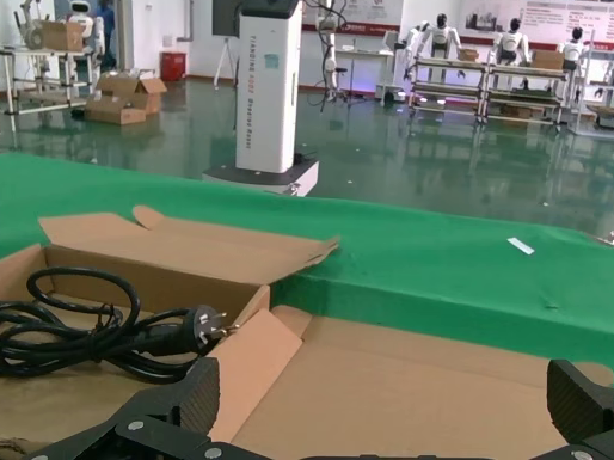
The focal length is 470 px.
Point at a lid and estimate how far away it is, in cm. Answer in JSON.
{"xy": [221, 251], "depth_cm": 58.1}
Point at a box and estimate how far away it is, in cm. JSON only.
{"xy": [62, 36], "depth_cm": 429.8}
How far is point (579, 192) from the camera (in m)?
3.52
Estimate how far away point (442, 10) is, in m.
6.19
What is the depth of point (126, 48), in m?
5.79
